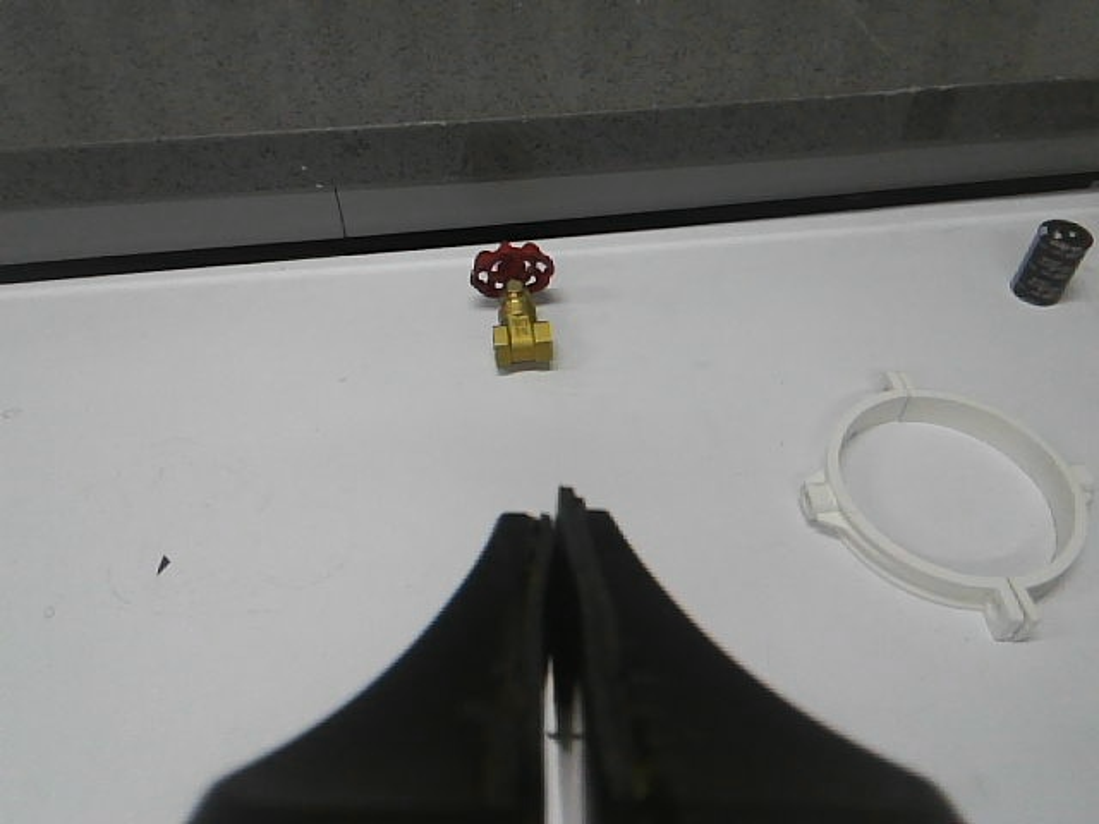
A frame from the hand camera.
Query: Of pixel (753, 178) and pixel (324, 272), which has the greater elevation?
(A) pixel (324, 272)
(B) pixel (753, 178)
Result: B
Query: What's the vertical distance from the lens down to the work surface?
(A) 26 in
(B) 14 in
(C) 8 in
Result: B
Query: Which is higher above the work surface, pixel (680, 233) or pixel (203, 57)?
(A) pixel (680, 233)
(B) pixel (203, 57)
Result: B
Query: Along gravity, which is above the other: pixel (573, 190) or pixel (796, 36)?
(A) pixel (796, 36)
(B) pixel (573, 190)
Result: A
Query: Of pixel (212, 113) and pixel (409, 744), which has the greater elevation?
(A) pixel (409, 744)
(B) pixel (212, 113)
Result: A
